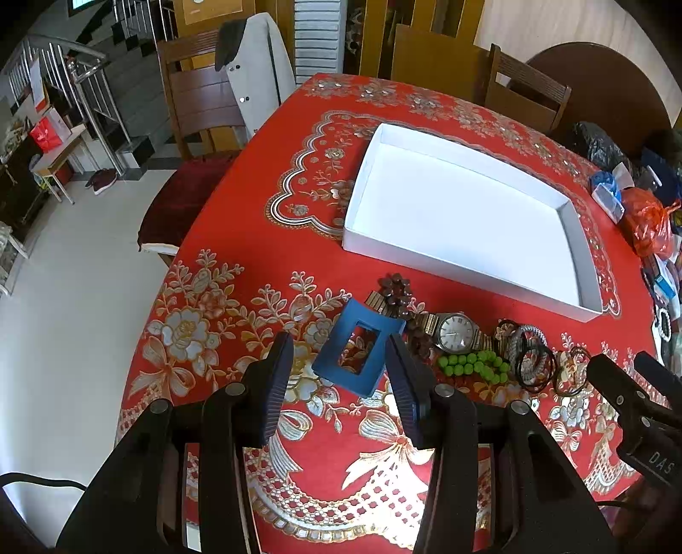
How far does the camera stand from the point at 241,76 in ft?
1.99

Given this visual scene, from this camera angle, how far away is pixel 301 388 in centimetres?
19.1

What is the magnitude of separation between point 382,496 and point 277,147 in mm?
417

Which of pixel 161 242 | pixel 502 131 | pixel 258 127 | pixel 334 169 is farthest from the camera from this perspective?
pixel 258 127

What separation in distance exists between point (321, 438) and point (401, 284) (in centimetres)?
14.8

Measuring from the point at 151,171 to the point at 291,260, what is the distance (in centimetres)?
193.0

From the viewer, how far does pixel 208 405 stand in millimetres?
67

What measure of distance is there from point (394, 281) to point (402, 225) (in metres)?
0.07

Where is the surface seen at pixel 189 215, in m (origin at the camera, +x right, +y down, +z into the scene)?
(-0.436, -0.187, 0.670)

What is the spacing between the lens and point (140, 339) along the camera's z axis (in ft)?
0.65

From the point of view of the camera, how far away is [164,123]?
156.0 centimetres

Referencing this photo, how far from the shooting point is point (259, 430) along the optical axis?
0.07 metres

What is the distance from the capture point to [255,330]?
211 mm

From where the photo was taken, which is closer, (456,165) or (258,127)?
(456,165)

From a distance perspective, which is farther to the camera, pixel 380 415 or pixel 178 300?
pixel 178 300

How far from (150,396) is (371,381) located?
194mm

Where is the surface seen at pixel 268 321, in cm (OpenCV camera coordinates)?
(-5.9, 3.6, 21.5)

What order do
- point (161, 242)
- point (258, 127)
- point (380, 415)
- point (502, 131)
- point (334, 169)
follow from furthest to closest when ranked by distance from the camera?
point (258, 127) > point (161, 242) > point (502, 131) > point (334, 169) > point (380, 415)

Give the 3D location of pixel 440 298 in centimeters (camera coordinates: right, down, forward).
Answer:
(9.6, 1.8, 23.3)

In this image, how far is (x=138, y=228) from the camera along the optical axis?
118.4 centimetres

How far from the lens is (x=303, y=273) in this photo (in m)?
0.24

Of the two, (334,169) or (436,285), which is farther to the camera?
(334,169)

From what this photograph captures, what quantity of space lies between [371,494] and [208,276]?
241 mm
